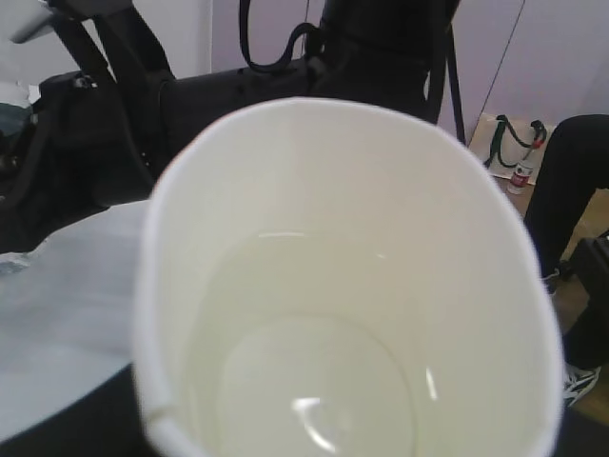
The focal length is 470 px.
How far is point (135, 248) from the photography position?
0.319 m

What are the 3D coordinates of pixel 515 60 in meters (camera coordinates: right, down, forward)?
(0.776, -0.562, 1.739)

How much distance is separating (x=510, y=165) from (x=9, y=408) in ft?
6.401

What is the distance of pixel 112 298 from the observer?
0.283 m

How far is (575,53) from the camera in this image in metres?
1.710

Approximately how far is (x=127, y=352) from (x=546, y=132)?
193.9 centimetres

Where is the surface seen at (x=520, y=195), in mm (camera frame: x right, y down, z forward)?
(845, -68, 1849)

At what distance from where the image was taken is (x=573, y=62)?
67.99 inches

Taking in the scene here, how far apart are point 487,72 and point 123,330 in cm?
179.2

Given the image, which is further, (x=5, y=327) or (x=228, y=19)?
(x=228, y=19)

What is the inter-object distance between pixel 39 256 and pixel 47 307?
1.80 inches

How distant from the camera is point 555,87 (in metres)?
1.781

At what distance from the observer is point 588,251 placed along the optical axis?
0.318 m

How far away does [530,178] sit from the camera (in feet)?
6.205

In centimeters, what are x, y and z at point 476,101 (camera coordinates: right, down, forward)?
(66.5, -43.2, 182.4)

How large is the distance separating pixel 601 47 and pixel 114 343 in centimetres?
196.6

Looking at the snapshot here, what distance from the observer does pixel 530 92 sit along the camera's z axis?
179.9 cm

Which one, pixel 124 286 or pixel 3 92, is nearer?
pixel 124 286

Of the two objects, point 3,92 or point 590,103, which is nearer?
point 3,92

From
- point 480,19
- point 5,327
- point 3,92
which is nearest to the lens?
point 5,327

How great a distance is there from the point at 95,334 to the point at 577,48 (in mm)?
1926

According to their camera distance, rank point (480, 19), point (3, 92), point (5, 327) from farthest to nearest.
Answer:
1. point (480, 19)
2. point (3, 92)
3. point (5, 327)

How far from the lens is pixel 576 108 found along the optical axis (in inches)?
71.46
